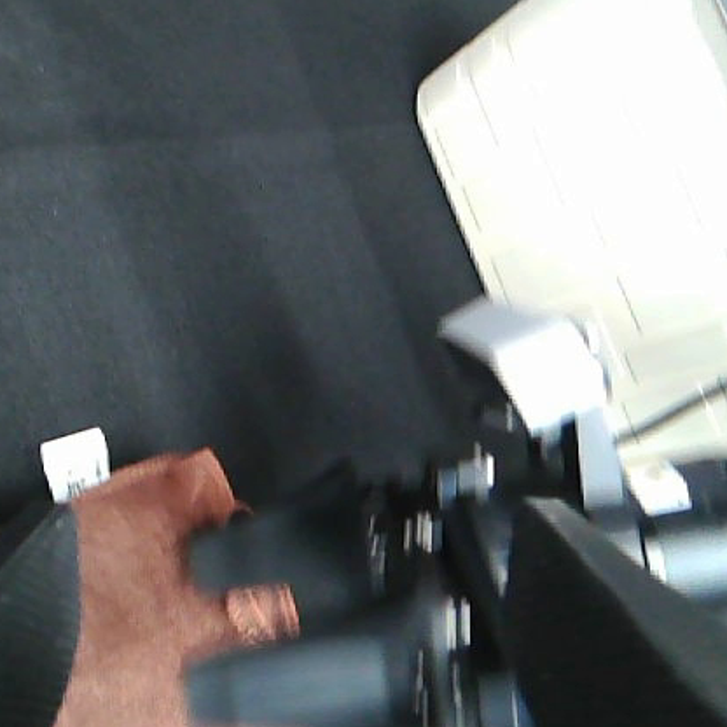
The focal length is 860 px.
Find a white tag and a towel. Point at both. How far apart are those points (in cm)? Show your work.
White tag: at (74, 465), depth ≈ 34.6 cm
Towel: at (137, 654), depth ≈ 33.3 cm
Offset in the image plane ≈ 7.6 cm
Depth offset = 34.6 - 33.3 = 1.3 cm
Total distance = √(offset in the image plane² + depth offset²) = √(7.6² + 1.3²) = 7.7 cm
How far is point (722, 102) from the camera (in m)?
0.420
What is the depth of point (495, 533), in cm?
24.8
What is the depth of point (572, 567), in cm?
9.8
